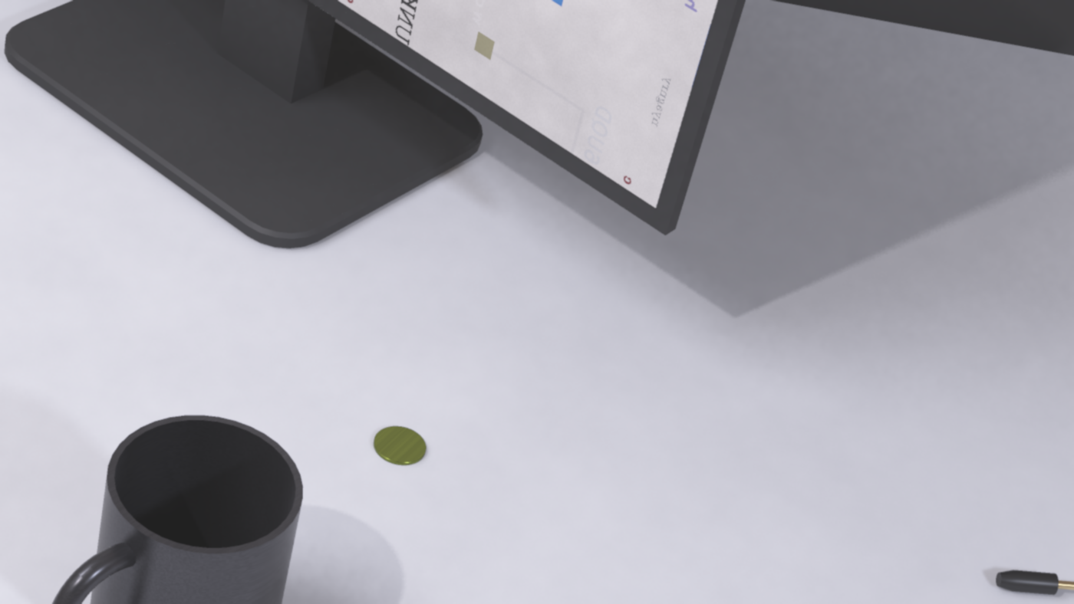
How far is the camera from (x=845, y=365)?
122.6 cm

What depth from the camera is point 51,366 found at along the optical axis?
1107mm

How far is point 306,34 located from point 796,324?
295mm

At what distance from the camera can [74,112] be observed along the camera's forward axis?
1256mm

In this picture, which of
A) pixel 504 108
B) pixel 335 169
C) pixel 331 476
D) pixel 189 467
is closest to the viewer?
pixel 189 467

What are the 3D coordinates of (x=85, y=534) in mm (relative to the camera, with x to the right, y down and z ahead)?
(-192, 99, 1032)

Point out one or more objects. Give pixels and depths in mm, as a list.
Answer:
- plug [1032, 582]: 1117 mm

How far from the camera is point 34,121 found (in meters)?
1.243

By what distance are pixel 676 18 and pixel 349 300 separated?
0.225m

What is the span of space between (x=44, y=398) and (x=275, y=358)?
0.370 ft

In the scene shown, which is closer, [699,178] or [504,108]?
[504,108]

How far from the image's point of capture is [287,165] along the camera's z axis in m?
1.242

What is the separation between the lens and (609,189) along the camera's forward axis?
1.148m

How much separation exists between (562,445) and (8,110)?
34.6 centimetres

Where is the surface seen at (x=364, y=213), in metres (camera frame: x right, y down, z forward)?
(-0.088, -0.045, 1.234)

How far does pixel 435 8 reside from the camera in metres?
1.172

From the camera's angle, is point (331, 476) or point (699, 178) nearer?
point (331, 476)

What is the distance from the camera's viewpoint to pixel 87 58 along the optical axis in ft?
4.189
